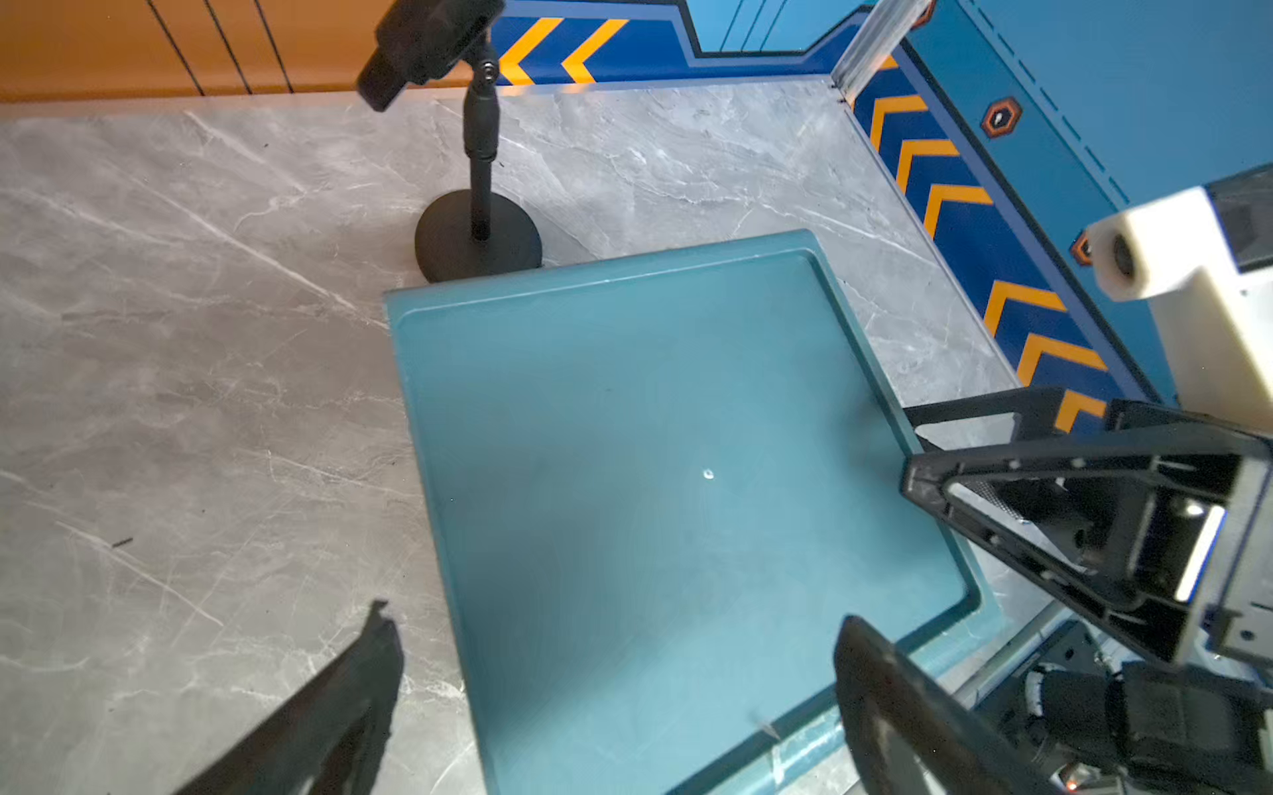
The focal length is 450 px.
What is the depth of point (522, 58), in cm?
51.4
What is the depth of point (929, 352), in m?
0.548
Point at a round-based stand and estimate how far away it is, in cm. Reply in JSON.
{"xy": [453, 255], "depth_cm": 39.7}
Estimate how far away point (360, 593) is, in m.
0.306
